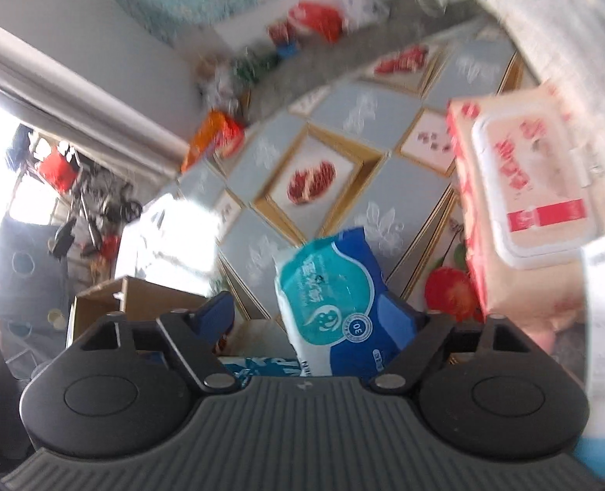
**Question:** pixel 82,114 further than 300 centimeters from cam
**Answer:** no

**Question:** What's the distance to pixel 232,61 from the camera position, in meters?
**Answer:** Depth: 1.47 meters.

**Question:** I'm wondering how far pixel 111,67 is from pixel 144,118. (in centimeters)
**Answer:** Roughly 40 centimeters.

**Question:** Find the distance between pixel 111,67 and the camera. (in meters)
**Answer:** I'd say 1.12 meters.

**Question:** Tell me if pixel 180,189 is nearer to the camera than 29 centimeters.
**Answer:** no

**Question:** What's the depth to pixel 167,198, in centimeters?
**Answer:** Somewhere near 59 centimeters.

